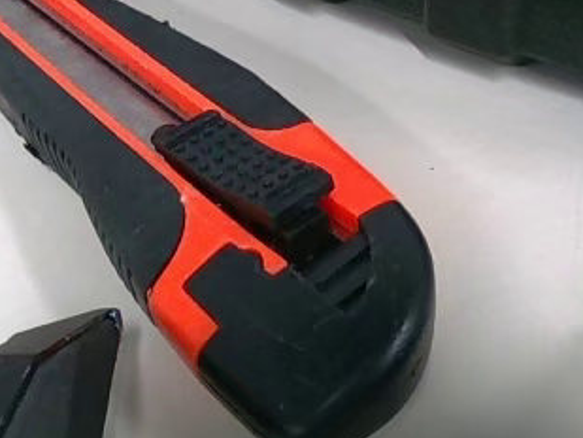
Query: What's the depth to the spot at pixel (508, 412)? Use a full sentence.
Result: Measured from the camera, the spot at pixel (508, 412) is 10 centimetres away.
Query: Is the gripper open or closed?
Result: I can't tell, as only one dark tip that may be part of the gripper is visible at the lower left.
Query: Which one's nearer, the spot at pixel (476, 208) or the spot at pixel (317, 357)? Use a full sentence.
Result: Of the spot at pixel (476, 208) and the spot at pixel (317, 357), nearest the camera position is the spot at pixel (317, 357).
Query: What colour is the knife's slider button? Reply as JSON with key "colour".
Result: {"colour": "black"}
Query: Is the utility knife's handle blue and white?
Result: No, the handle is orange-red and black.
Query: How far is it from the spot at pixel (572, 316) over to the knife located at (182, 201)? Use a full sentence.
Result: Measured in 3D, the distance from the spot at pixel (572, 316) to the knife located at (182, 201) is 6 centimetres.
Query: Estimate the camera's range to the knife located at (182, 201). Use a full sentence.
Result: Looking through the camera, the knife located at (182, 201) is about 11 centimetres away.
